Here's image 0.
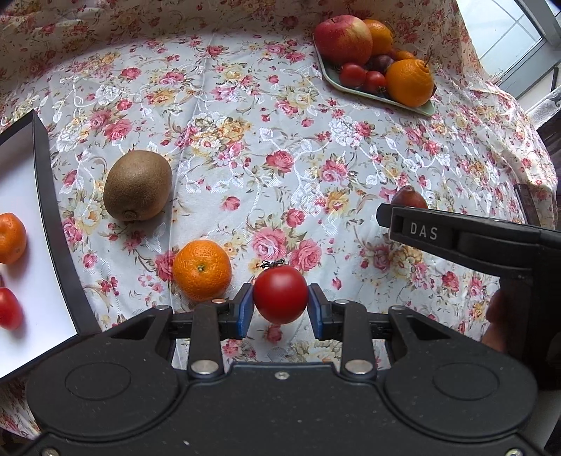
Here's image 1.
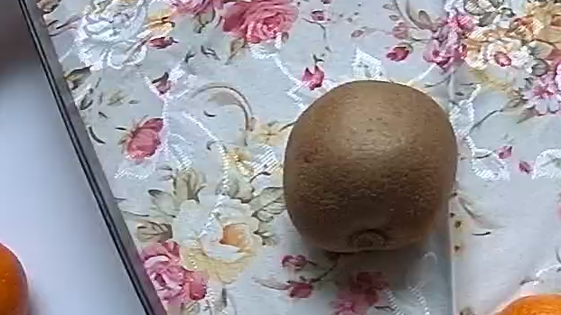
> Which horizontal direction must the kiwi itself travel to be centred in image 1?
left
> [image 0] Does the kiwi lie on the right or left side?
left
